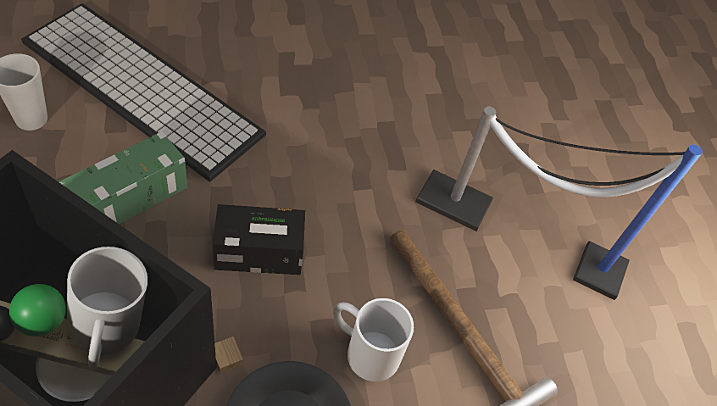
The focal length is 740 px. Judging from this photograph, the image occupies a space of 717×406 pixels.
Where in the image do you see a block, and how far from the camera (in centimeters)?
(227, 354), 97.4 centimeters

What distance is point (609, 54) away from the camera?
1.441m

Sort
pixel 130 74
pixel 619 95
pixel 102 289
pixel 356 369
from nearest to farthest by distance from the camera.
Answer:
pixel 102 289 < pixel 356 369 < pixel 130 74 < pixel 619 95

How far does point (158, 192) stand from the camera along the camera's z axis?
43.10 inches

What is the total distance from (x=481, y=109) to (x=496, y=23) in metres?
0.239

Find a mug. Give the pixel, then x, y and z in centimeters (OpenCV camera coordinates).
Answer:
[379, 330], at (2.9, 17.7, 102.9)

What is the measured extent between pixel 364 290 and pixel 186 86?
464 mm

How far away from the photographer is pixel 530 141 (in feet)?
4.212

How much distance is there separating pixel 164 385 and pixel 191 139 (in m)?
0.452

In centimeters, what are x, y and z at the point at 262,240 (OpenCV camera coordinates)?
(-13.2, 5.1, 102.0)

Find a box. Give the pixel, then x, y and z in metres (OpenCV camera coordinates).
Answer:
(258,239), at (-0.137, 0.050, 1.020)

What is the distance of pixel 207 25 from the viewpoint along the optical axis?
134.6cm

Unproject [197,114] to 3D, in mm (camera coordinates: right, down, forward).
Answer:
(-261, -143, 1201)

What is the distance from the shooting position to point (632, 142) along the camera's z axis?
4.306ft

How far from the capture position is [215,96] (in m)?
1.236

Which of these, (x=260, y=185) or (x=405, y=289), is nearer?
(x=405, y=289)

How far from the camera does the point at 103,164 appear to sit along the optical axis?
41.47 inches

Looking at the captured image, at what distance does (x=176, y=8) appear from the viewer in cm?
136.3

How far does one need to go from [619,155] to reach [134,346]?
86.2 cm
